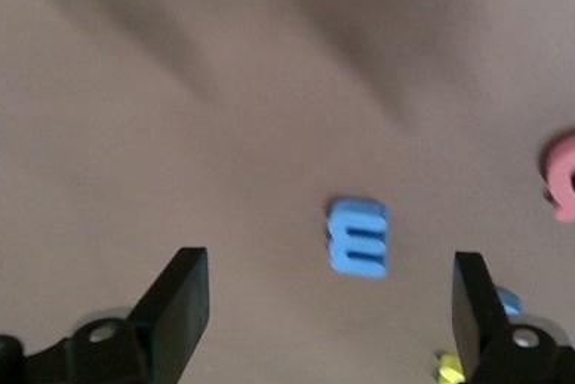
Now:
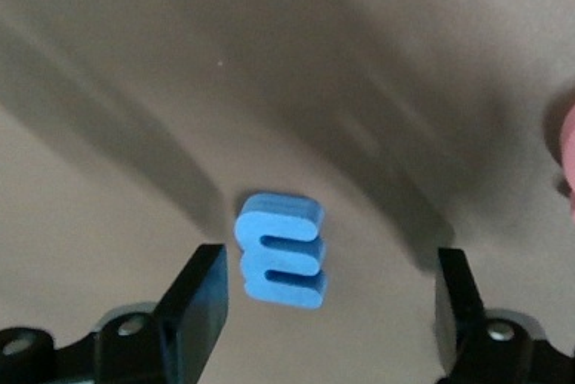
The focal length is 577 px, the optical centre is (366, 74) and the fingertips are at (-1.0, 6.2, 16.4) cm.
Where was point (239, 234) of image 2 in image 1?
[330, 226]
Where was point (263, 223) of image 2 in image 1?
[346, 218]
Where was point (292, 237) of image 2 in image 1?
[367, 229]
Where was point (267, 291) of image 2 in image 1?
[347, 265]
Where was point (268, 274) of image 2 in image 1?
[348, 254]
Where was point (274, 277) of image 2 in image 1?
[353, 256]
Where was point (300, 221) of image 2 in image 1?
[373, 218]
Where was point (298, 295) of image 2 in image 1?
[369, 268]
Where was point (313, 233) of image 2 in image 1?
[382, 226]
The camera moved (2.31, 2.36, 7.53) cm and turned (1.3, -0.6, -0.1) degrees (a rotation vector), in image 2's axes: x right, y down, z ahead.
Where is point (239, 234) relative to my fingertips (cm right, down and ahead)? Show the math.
In image 1: (330, 226)
Lens distortion: small
Corrected for the turn = (330, 226) rotated by (-1.3, 0.6, 0.1) degrees = (336, 240)
Shift in x = 336 - 239 = 97 px
Pixels from centre = 336 - 366 = -30 px
Depth = (focal length · move right - pixels from centre · move ahead) / shift = (577 · 2.31 - (-30) · 7.53) / 97 = (1332.87 - (-225.9)) / 97 = 1558.77 / 97 = 16.1 cm
Right of the camera = (x - centre x) · depth / focal length = (239 - 366) · 16.1 / 577 = -3.5 cm
Down from the camera = (y - centre y) · depth / focal length = (234 - 74) · 16.1 / 577 = 4.5 cm
Offset = (right, down, depth) - fingertips = (-3.5, 4.5, 16.1) - (-1.0, 6.2, 16.4) = (-2.5, -1.7, -0.3) cm
Between the fingers? maybe
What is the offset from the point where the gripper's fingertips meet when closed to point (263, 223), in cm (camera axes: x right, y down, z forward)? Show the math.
In image 1: (346, 218)
Lens distortion: small
Corrected for the turn = (346, 218) rotated by (-1.3, 0.6, 0.1) degrees = (352, 232)
Shift in x = 352 - 263 = 89 px
Pixels from centre = 352 - 366 = -14 px
Depth = (focal length · move right - pixels from centre · move ahead) / shift = (577 · 2.31 - (-14) · 7.53) / 89 = (1332.87 - (-105.42)) / 89 = 1438.29 / 89 = 16.2 cm
Right of the camera = (x - centre x) · depth / focal length = (263 - 366) · 16.2 / 577 = -2.9 cm
Down from the camera = (y - centre y) · depth / focal length = (223 - 74) · 16.2 / 577 = 4.2 cm
Offset = (right, down, depth) - fingertips = (-2.9, 4.2, 16.2) - (-1.0, 6.2, 16.4) = (-1.9, -2.0, -0.2) cm
Between the fingers? no
